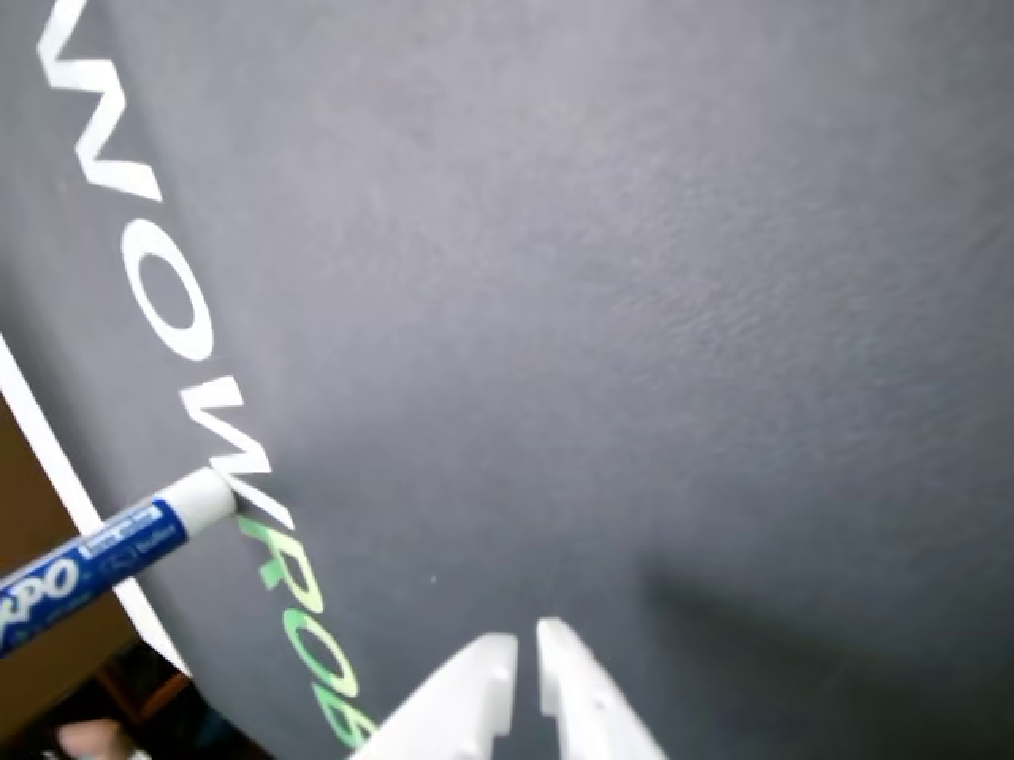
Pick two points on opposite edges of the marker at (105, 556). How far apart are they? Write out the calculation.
True size ≈ 1.6 cm
Edges: (91, 534), (121, 581)
Apparent size = sqrt((121 - 91)^2 + (581 - 534)^2) = 56 px
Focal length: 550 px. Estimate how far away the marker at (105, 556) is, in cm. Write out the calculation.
Distance = focal length * true size / apparent size = 550 * 1.6 / 56 = 15.7 cm
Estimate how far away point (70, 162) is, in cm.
14.7
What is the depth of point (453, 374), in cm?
9.8
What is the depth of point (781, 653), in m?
0.083
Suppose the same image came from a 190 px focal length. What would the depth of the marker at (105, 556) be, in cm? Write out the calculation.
Distance = focal length * true size / apparent size = 190 * 1.6 / 56 = 5.4 cm
